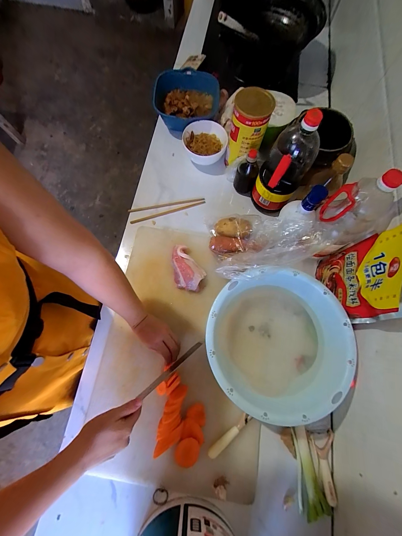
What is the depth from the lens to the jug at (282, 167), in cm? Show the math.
Opposite edges: (319, 108), (259, 211)
Physical size parallel to the image plane ≈ 30.9 cm
Size in pixels = √((319 − 259)² + (211 − 108)²) = 119 px
Focal length ≈ 220 px
Depth = focal length × physical size ÷ size in pixels = 220 × 30.9 ÷ 119 = 57.1 cm
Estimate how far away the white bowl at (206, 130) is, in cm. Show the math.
Opposite edges: (182, 140), (228, 140)
Physical size parallel to the image plane ≈ 15.2 cm
Size in pixels = 228 − 182 = 46 px
Depth = focal length × physical size ÷ size in pixels = 220 × 15.2 ÷ 46 = 72.7 cm
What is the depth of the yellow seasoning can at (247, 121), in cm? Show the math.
Opposite edges: (245, 87), (232, 163)
Physical size parallel to the image plane ≈ 22.2 cm
Size in pixels = √((245 − 232)² + (163 − 87)²) = 77 px
Depth = focal length × physical size ÷ size in pixels = 220 × 22.2 ÷ 77 = 63.4 cm
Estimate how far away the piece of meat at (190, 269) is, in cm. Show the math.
Opposite edges: (172, 253), (199, 290)
Physical size parallel to the image plane ≈ 12.6 cm
Size in pixels = √((199 − 172)² + (290 − 253)²) = 46 px
Depth = focal length × physical size ÷ size in pixels = 220 × 12.6 ÷ 46 = 60.3 cm
